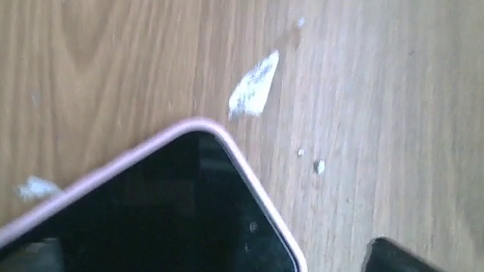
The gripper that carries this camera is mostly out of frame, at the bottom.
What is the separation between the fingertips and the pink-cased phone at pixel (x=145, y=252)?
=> Approximately 0.049 m.
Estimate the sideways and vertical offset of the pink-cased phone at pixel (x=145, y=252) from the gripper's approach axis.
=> Left by 0.021 m, then down by 0.028 m.
